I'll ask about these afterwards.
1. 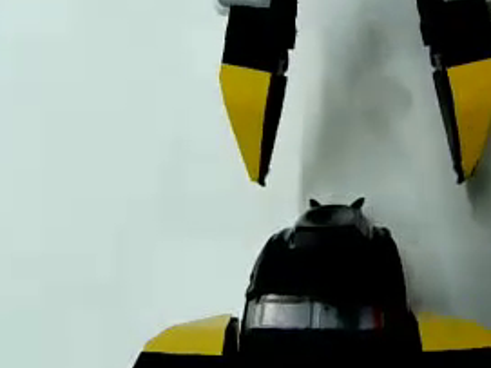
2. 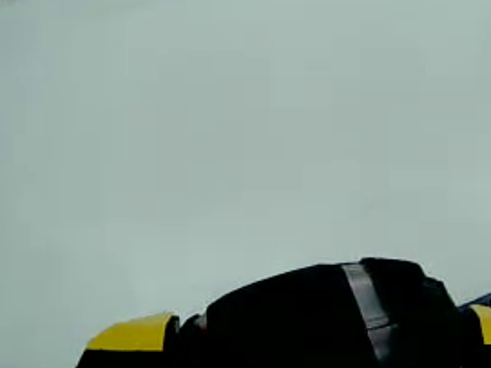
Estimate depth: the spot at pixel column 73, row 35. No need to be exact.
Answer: 31 centimeters.
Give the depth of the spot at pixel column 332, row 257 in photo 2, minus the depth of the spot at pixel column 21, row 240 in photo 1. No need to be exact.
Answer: -6 centimeters.
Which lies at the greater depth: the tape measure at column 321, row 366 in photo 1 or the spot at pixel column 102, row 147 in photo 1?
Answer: The spot at pixel column 102, row 147 in photo 1.
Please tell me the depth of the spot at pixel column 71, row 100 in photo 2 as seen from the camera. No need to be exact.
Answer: 26 centimeters.
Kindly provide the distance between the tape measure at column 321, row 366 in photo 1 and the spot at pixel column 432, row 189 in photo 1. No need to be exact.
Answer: 13 centimeters.
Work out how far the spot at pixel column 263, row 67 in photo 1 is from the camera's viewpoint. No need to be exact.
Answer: 14 centimeters.
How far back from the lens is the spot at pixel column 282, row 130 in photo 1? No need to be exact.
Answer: 22 centimeters.
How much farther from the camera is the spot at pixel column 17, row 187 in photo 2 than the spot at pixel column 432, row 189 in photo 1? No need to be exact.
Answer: 4 centimeters.
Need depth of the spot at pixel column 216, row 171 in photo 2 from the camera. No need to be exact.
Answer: 21 centimeters.
